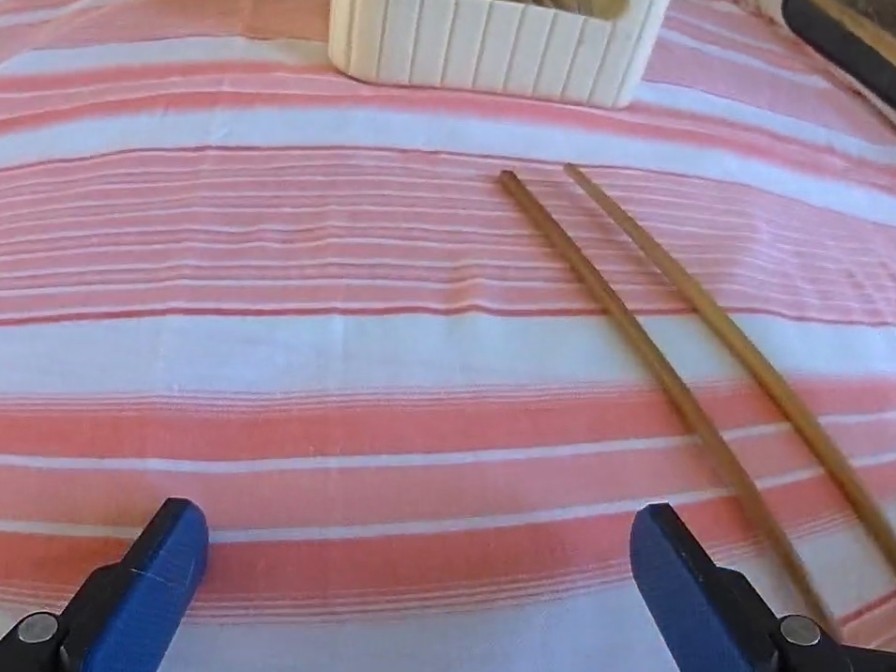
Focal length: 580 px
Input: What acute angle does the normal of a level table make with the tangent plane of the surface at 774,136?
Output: 90 degrees
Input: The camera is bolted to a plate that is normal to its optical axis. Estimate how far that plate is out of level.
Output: 40 degrees
